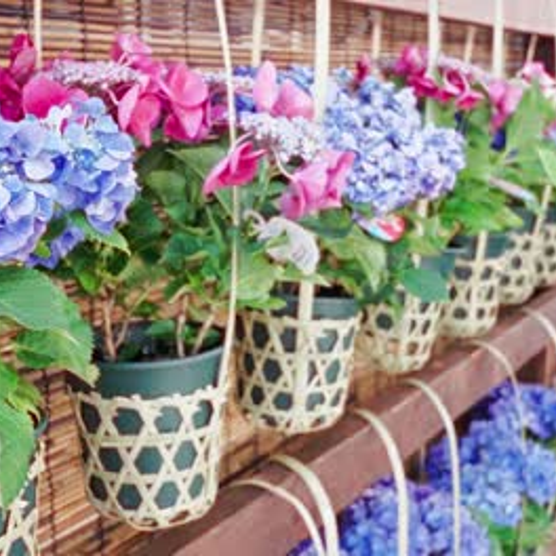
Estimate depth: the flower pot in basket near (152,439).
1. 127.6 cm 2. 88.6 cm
1
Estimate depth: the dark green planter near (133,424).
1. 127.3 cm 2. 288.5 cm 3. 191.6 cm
1
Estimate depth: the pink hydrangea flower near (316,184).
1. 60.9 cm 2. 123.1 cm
2
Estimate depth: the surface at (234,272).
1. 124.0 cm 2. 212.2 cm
1
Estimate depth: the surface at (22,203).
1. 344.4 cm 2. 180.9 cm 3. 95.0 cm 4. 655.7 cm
3
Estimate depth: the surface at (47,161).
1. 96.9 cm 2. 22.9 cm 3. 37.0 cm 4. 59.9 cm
1
